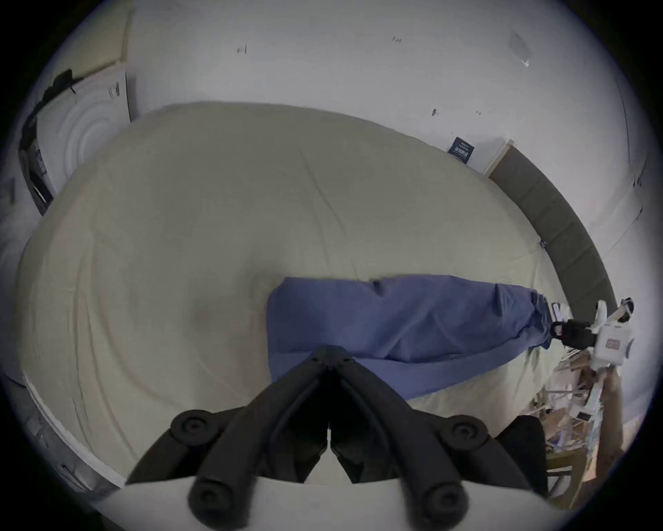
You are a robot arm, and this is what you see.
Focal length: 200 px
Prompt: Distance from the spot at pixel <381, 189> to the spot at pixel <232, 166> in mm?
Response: 284 mm

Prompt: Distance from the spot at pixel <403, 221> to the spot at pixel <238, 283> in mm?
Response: 275 mm

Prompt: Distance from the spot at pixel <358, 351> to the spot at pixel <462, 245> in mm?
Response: 322 mm

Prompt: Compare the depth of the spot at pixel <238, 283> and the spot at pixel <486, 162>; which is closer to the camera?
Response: the spot at pixel <238, 283>

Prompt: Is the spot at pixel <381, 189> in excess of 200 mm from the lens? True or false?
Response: true

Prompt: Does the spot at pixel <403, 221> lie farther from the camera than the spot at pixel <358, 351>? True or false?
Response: true

